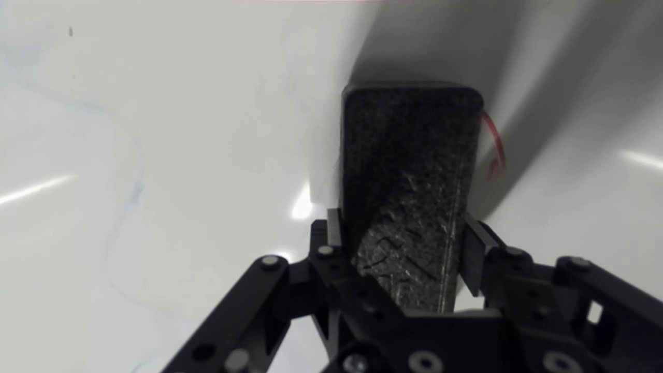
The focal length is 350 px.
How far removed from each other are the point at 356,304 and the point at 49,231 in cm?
18.1

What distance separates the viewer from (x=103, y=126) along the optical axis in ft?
0.558

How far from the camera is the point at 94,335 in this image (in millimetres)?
209

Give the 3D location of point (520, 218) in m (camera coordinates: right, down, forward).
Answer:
(0.100, 0.017, 0.183)

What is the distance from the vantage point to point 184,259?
19.5 centimetres

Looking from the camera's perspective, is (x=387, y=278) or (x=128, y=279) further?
(x=128, y=279)

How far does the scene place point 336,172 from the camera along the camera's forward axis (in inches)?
6.97

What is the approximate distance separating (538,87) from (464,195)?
0.065m

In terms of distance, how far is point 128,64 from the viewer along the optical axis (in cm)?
16.0

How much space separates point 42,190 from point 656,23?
0.289 m

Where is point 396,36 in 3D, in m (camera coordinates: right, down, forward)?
(0.031, -0.065, 0.154)

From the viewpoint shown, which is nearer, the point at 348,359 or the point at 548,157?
the point at 348,359

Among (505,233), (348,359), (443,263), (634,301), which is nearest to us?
(348,359)

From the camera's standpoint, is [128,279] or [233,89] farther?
[128,279]

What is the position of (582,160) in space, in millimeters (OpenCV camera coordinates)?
(123, -12, 171)

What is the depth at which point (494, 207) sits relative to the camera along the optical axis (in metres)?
0.182

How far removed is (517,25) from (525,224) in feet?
0.319

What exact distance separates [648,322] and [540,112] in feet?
0.328

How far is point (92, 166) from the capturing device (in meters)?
0.177

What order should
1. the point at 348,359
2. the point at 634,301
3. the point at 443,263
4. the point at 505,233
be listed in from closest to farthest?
1. the point at 348,359
2. the point at 634,301
3. the point at 443,263
4. the point at 505,233

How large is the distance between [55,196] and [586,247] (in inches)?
10.85

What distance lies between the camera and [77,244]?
19.1cm

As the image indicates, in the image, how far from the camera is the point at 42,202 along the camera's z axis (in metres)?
0.182
